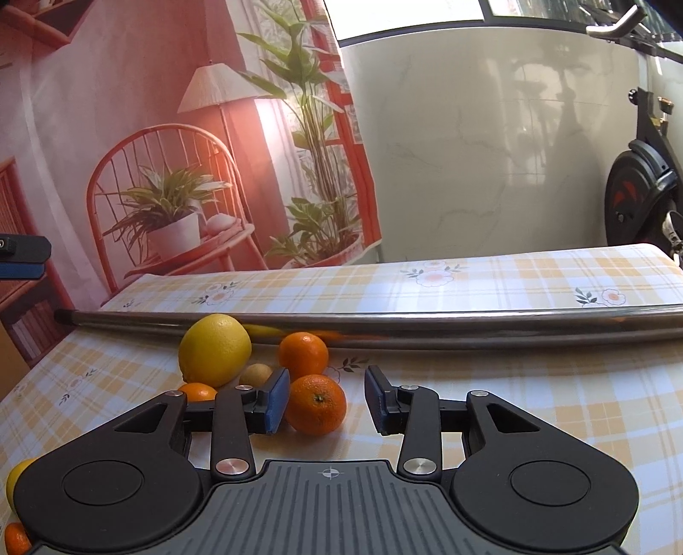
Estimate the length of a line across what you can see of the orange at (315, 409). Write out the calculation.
Real size ≈ 3.6 cm
Edges: (310, 435), (323, 375)
Apparent size = √((323 - 310)² + (435 - 375)²) = 61 px
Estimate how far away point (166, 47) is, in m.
0.536
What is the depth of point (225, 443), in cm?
6.5
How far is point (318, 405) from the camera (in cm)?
17.2
